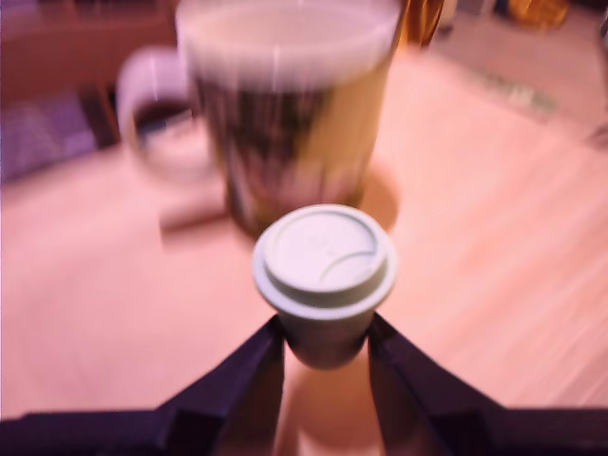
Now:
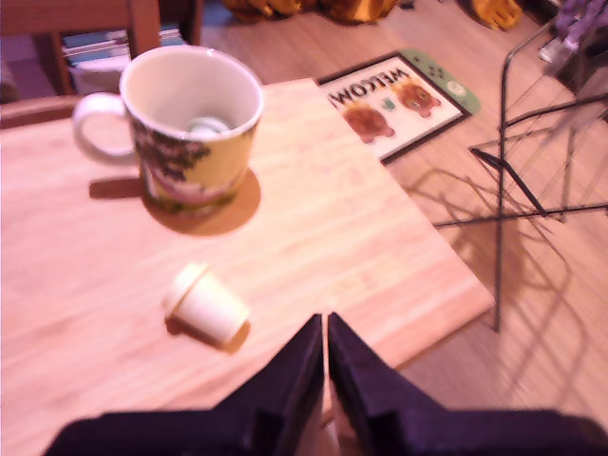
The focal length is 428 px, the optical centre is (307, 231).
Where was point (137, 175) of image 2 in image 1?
[221, 198]
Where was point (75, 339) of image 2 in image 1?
out of view
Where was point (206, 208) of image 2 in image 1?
hidden
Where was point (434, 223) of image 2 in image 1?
hidden
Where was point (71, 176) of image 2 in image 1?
[134, 213]
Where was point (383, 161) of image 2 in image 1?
hidden
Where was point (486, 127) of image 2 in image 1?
[570, 124]
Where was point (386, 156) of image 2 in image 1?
hidden
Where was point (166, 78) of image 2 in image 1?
[239, 38]
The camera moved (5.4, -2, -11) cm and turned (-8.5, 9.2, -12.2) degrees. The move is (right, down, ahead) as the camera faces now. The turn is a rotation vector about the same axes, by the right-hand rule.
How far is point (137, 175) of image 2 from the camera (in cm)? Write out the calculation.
Same point in image 1: (221, 198)
Lens distortion: small
Corrected for the turn = (221, 198) rotated by (8.5, -9.2, 12.2) degrees = (160, 104)
Parallax in y = 104 - 175 = -71 px
Pixels from centre = 104 - 231 = -127 px
Depth = (focal length · move down - pixels from centre · move ahead) / parallax = (428 · (-2) - (-127) · (-11)) / (-71) = (-856 - 1397) / (-71) = -2253 / (-71) = 31.7 cm
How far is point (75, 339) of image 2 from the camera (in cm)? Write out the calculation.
Same point in image 1: out of view, so can't triangulate
Depth ≈ 23.5 cm
